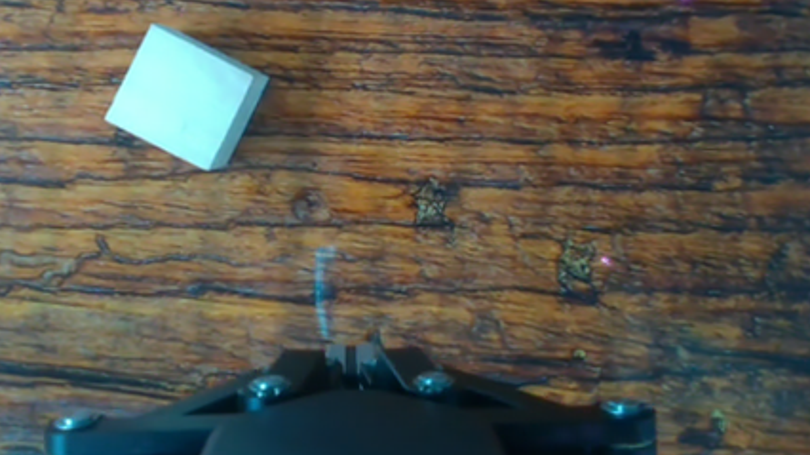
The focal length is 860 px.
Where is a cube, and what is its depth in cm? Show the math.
Position in the image: (187, 96)
Opposite edges: (162, 149), (211, 50)
Size in the image = √((211 - 162)² + (149 - 50)²) = 110 px
True size ≈ 4.8 cm
Depth = focal length · true size / size in the image = 860 · 4.8 / 110 = 37.5 cm
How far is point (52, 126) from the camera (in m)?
0.421
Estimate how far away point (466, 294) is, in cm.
42.2
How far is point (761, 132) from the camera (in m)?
0.421
